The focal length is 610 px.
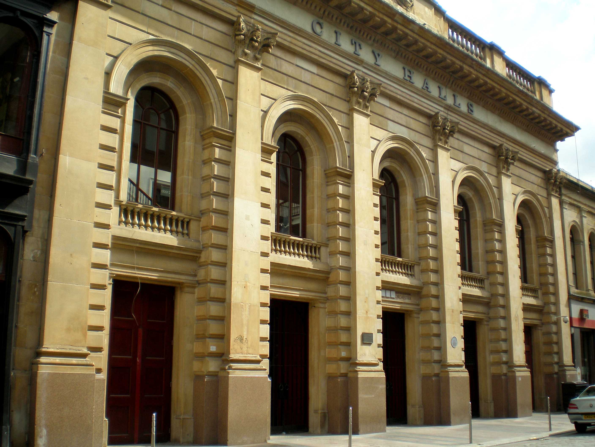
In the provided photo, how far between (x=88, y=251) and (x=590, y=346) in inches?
1215

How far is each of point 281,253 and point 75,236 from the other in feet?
23.3

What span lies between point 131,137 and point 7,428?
8037 millimetres

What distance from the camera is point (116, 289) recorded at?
15953 millimetres

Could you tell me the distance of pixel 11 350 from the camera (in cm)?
1265

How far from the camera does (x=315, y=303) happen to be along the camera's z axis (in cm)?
2047

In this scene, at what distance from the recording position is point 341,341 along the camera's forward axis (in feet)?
65.7

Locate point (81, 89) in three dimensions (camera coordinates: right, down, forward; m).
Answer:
(-5.22, -3.23, 14.70)

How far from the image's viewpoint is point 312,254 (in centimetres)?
2034

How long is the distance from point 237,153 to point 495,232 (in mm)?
15086

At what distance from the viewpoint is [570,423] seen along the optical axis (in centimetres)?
2447

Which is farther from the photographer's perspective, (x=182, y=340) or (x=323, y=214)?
(x=323, y=214)

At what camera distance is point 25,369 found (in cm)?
1297

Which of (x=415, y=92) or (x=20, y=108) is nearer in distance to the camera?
(x=20, y=108)

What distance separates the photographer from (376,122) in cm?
2319

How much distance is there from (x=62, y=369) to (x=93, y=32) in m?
8.18

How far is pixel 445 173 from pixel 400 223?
3.09 metres

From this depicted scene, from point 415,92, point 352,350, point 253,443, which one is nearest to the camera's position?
point 253,443

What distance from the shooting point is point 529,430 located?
69.4 ft

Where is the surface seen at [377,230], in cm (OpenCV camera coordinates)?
(289, 24, 2197)

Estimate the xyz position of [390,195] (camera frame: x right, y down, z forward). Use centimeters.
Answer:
(378, -112, 2472)

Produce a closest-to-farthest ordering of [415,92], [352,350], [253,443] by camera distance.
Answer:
1. [253,443]
2. [352,350]
3. [415,92]

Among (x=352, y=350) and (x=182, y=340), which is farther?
(x=352, y=350)
